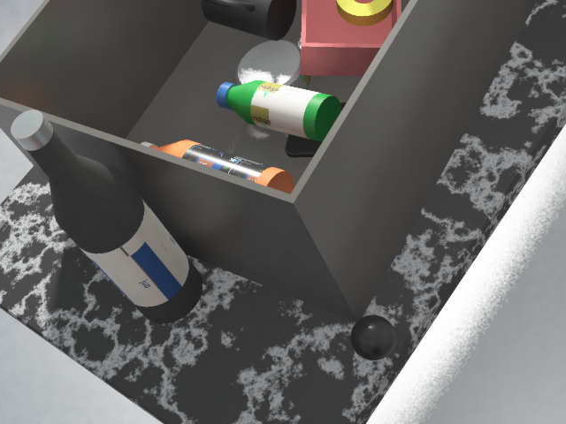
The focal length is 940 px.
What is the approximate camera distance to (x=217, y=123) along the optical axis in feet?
3.689

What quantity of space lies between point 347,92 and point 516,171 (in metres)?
0.228

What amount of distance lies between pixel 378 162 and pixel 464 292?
2.711 ft

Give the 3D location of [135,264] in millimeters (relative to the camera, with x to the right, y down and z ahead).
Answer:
(-141, 50, 900)

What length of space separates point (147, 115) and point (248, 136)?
150 mm

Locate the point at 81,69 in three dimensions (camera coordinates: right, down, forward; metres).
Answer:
(-0.228, -0.162, 1.062)

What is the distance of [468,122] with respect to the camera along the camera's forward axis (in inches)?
39.79

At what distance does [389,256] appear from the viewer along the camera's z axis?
940mm

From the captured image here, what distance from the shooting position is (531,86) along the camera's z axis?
1.016 meters

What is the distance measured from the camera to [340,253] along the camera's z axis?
847 millimetres

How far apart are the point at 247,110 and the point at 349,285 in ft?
0.856

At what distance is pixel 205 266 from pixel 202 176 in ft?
0.767

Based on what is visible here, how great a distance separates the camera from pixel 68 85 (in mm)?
1052

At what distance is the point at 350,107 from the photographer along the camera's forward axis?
787 millimetres

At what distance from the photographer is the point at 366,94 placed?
800 mm

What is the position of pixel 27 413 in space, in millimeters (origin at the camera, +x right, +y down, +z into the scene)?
(-482, 382, 1770)

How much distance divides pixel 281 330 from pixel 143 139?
1.100 feet

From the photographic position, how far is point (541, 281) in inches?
62.92
